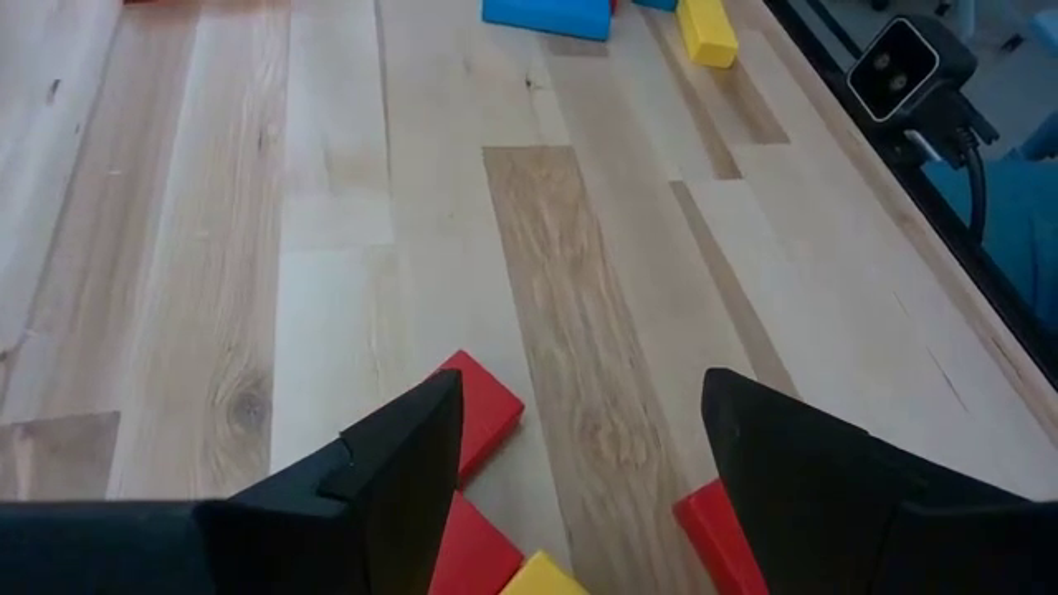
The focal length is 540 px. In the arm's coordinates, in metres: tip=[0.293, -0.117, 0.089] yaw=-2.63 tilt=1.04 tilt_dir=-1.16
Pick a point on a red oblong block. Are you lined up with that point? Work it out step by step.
Red oblong block: pixel (493, 407)
Spot straight below the gripper: (528, 515)
Gap right in the picture: about -0.014 m
Gap up in the picture: about 0.028 m
Picture right, in the arm's axes = (cos(yaw), sin(yaw)) = (cos(-2.63), sin(-2.63)) = (-0.872, -0.490)
Picture up, in the arm's axes = (-sin(yaw), cos(yaw)) = (0.490, -0.872)
Move = gap right * picture right + gap up * picture up = -0.014 * (-0.872, -0.490) + 0.028 * (0.490, -0.872) = (0.026, -0.018) m
Target = tip + move = (0.293, -0.117) + (0.026, -0.018) = (0.319, -0.135) m
Length of the move = sqrt(0.026^2 + (-0.018)^2) = 0.032 m
Lined up (within 0.02 m)? 0.032 >= 0.02, so no
